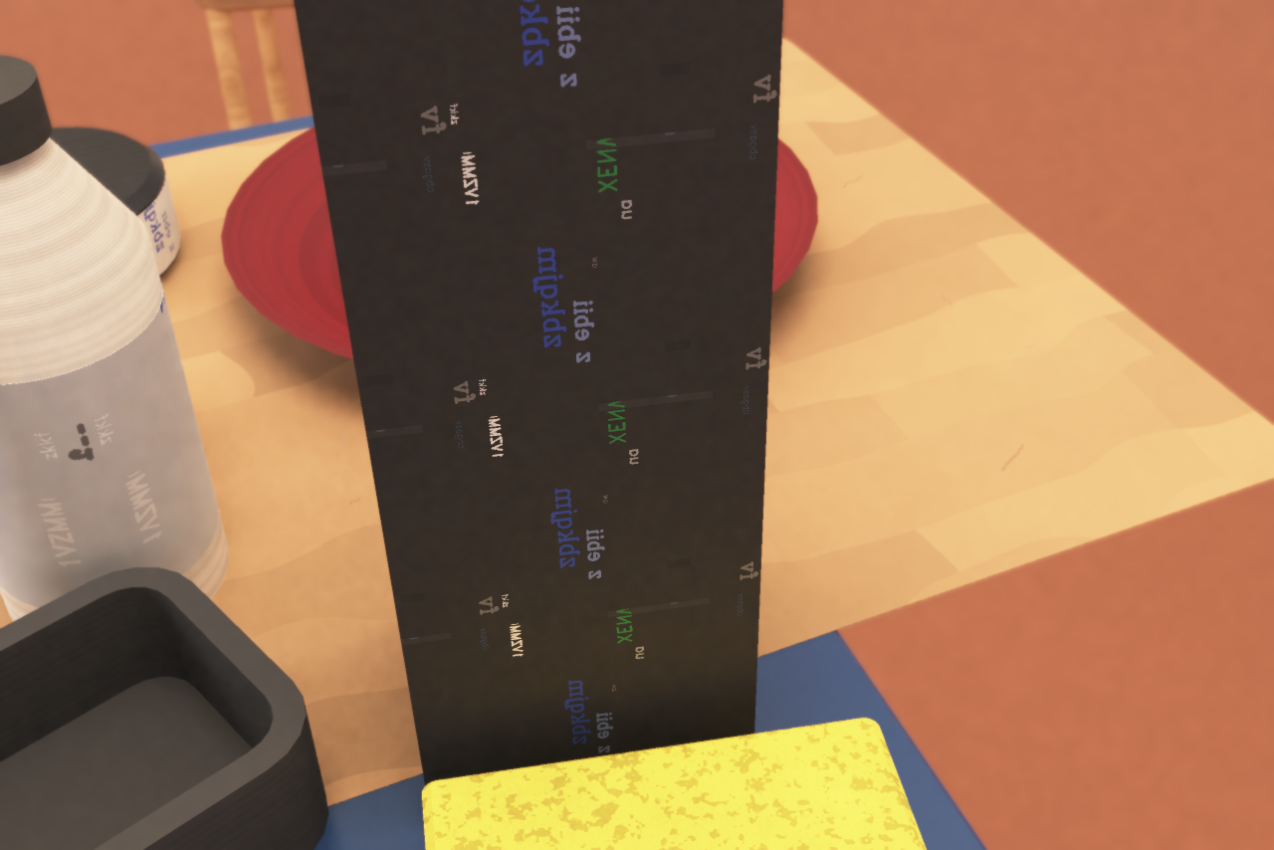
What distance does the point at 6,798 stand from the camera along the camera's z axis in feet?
1.152

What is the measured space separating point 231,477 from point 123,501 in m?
0.078

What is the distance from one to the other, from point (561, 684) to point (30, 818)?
0.129 meters

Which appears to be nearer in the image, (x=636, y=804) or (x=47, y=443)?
(x=636, y=804)

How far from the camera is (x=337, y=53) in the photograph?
23.0cm

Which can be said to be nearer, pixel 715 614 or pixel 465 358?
pixel 465 358

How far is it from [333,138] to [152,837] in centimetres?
15.1

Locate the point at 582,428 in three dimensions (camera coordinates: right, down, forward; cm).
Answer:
(-1.0, 0.1, 28.2)

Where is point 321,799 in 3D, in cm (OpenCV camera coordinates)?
(-7.1, 8.4, 34.3)

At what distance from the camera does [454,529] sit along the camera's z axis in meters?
0.292

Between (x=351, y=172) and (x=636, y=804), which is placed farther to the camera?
(x=636, y=804)

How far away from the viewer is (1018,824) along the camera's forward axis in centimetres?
138.5

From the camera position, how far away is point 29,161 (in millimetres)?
330

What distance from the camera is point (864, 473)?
1.445ft

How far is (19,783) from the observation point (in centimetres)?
35.4

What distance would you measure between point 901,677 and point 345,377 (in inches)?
44.75

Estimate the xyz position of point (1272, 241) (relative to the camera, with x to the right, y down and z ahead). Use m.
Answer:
(0.902, -0.261, 2.160)

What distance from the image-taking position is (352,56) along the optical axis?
0.231m

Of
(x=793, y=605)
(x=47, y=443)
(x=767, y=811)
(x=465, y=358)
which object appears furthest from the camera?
(x=793, y=605)

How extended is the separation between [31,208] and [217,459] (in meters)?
0.135

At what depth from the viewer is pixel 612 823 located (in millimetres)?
305

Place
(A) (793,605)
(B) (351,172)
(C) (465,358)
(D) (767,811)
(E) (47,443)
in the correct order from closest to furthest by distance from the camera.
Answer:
(B) (351,172)
(C) (465,358)
(D) (767,811)
(E) (47,443)
(A) (793,605)

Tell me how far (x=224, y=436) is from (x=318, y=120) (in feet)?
0.794
